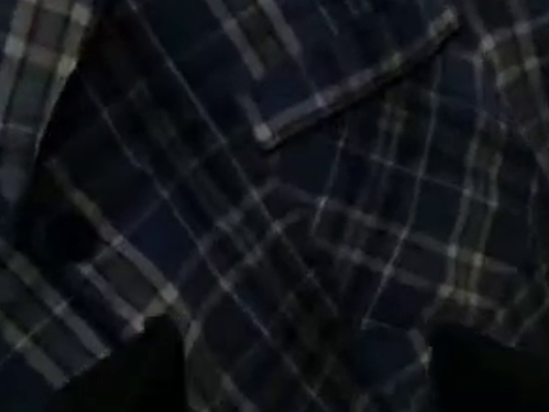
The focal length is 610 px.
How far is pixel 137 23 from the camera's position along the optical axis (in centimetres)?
23.4

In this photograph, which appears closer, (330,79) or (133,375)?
(133,375)

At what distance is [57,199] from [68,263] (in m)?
0.022

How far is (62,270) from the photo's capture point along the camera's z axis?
0.667ft

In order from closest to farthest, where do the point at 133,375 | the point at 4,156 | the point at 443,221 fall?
the point at 133,375 → the point at 4,156 → the point at 443,221

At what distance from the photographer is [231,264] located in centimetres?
24.8

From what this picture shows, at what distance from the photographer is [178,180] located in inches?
9.42

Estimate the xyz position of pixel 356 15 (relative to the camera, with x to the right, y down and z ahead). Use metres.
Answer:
(0.035, -0.080, 0.263)

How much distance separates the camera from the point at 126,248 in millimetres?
219

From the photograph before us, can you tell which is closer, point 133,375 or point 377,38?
point 133,375

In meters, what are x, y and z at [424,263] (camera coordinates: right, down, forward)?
(0.064, 0.025, 0.263)

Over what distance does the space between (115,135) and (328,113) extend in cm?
8.5

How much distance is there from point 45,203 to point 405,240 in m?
0.146

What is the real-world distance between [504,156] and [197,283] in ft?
0.506

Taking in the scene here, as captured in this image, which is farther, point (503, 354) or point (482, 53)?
point (482, 53)

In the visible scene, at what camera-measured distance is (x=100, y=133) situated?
220 mm

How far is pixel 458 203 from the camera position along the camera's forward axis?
26.7cm

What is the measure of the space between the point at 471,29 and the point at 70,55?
0.179m

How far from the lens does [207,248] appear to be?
241mm

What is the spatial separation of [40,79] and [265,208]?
0.106 m

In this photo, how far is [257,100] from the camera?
0.250 meters

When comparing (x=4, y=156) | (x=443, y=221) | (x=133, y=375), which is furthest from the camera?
(x=443, y=221)

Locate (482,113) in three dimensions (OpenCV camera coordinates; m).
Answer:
(0.092, -0.041, 0.277)
